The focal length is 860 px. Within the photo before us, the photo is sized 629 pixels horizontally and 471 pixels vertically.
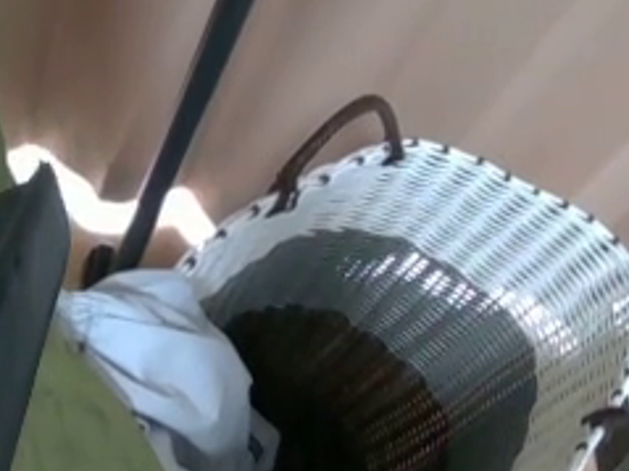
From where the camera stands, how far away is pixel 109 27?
38.08 inches

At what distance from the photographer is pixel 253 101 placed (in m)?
1.041

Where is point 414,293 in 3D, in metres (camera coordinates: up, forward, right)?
(-0.063, 0.949, 0.110)

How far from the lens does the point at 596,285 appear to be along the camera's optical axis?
32.71 inches

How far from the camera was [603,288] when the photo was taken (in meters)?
0.824

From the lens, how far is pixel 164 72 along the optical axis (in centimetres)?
102.2

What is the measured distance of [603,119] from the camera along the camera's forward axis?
3.292 feet

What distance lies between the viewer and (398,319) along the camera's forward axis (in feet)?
3.187

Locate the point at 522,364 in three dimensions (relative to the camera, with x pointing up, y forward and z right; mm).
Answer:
(-134, 892, 216)

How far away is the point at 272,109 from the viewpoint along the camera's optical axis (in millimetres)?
1044

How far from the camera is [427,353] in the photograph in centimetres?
96.8
